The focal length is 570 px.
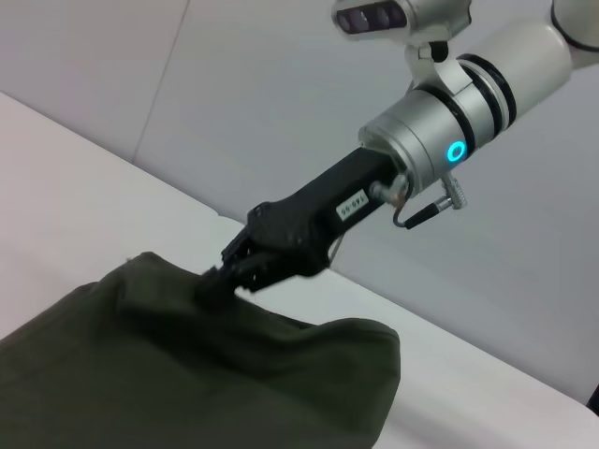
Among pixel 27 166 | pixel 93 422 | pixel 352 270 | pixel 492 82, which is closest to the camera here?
pixel 93 422

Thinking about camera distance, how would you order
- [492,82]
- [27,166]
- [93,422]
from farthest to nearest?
[27,166] → [492,82] → [93,422]

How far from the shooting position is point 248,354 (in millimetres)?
427

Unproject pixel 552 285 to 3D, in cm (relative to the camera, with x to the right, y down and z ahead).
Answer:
(33.5, 7.4, 74.2)

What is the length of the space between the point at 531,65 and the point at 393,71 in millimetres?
408

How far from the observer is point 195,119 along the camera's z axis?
2.949ft

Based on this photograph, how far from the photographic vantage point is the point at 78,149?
0.89 metres

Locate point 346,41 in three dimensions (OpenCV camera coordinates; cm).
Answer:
(7.5, -26.3, 80.5)

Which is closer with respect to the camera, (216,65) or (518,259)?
(518,259)

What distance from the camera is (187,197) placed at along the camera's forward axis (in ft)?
2.93

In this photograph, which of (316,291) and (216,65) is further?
(216,65)

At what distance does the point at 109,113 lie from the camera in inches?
37.54

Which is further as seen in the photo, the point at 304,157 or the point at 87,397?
the point at 304,157

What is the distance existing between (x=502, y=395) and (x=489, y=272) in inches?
7.12

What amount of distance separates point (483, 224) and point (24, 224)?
1.815 feet

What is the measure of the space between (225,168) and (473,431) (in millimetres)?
532

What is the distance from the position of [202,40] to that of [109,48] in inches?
6.74

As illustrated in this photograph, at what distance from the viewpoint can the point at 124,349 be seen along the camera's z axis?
1.272 ft

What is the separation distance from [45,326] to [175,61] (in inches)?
24.29

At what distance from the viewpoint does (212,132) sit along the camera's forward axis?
2.921 feet

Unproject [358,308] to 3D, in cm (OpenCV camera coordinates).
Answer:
(8.3, 10.2, 72.3)

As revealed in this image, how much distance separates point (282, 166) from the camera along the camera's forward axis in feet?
2.81

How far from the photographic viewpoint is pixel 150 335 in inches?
16.03
